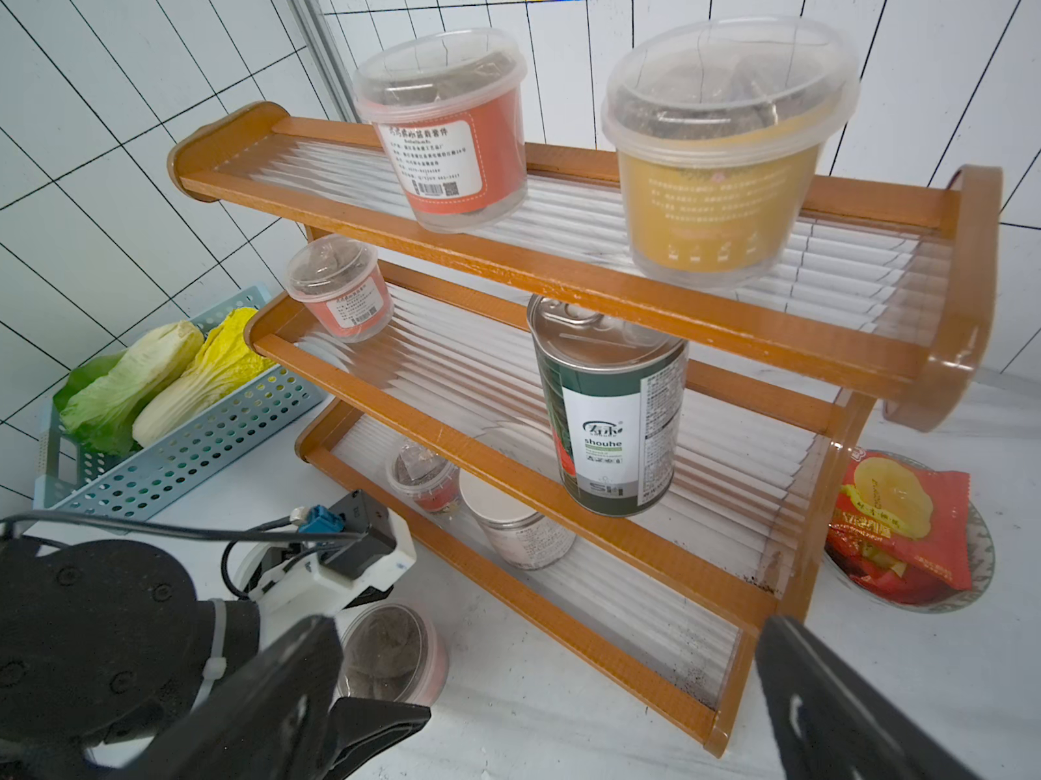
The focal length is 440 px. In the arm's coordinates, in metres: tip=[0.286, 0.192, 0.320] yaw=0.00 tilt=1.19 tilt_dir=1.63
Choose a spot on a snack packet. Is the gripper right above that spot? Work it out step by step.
Snack packet: pixel (901, 527)
Where the gripper would land: (610, 758)
Error right in the image ~ 0.229 m
Error up in the image ~ 0.122 m
Image right, in the arm's axes = (cos(yaw), sin(yaw)) = (cos(0.00), sin(0.00)) = (1.000, 0.000)
Image up, in the arm's axes = (-sin(yaw), cos(yaw)) = (0.000, 1.000)
Move = error right * image right + error up * image up = 0.229 * (1.000, 0.000) + 0.122 * (0.000, 1.000) = (0.229, 0.122) m
Target = tip + move = (0.286, 0.192) + (0.229, 0.122) = (0.515, 0.314) m
Distance to move = sqrt(0.229**2 + 0.122**2) = 0.259 m
Lined up (within 0.02 m)? 0.259 >= 0.02, so no
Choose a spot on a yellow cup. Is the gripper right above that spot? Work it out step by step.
Yellow cup: pixel (717, 155)
Where the gripper would land: (610, 758)
Error right in the image ~ 0.056 m
Error up in the image ~ 0.110 m
Image right, in the arm's axes = (cos(yaw), sin(yaw)) = (cos(0.00), sin(0.00)) = (1.000, 0.000)
Image up, in the arm's axes = (-sin(yaw), cos(yaw)) = (0.000, 1.000)
Move = error right * image right + error up * image up = 0.056 * (1.000, 0.000) + 0.110 * (0.000, 1.000) = (0.056, 0.110) m
Target = tip + move = (0.286, 0.192) + (0.056, 0.110) = (0.342, 0.302) m
Distance to move = sqrt(0.056**2 + 0.110**2) = 0.123 m
Lined up (within 0.02 m)? 0.123 >= 0.02, so no
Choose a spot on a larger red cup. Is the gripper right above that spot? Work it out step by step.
Larger red cup: pixel (455, 128)
Where the gripper would land: (610, 758)
Error right in the image ~ -0.037 m
Error up in the image ~ 0.179 m
Image right, in the arm's axes = (cos(yaw), sin(yaw)) = (cos(0.00), sin(0.00)) = (1.000, 0.000)
Image up, in the arm's axes = (-sin(yaw), cos(yaw)) = (0.000, 1.000)
Move = error right * image right + error up * image up = -0.037 * (1.000, 0.000) + 0.179 * (0.000, 1.000) = (-0.037, 0.179) m
Target = tip + move = (0.286, 0.192) + (-0.037, 0.179) = (0.249, 0.371) m
Distance to move = sqrt((-0.037)**2 + 0.179**2) = 0.183 m
Lined up (within 0.02 m)? 0.183 >= 0.02, so no
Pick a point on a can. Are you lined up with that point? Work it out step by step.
Can: pixel (609, 418)
Where the gripper would land: (610, 758)
Error right in the image ~ 0.019 m
Error up in the image ~ 0.099 m
Image right, in the arm's axes = (cos(yaw), sin(yaw)) = (cos(0.00), sin(0.00)) = (1.000, 0.000)
Image up, in the arm's axes = (-sin(yaw), cos(yaw)) = (0.000, 1.000)
Move = error right * image right + error up * image up = 0.019 * (1.000, 0.000) + 0.099 * (0.000, 1.000) = (0.019, 0.099) m
Target = tip + move = (0.286, 0.192) + (0.019, 0.099) = (0.305, 0.291) m
Distance to move = sqrt(0.019**2 + 0.099**2) = 0.101 m
Lined up (within 0.02 m)? 0.101 >= 0.02, so no
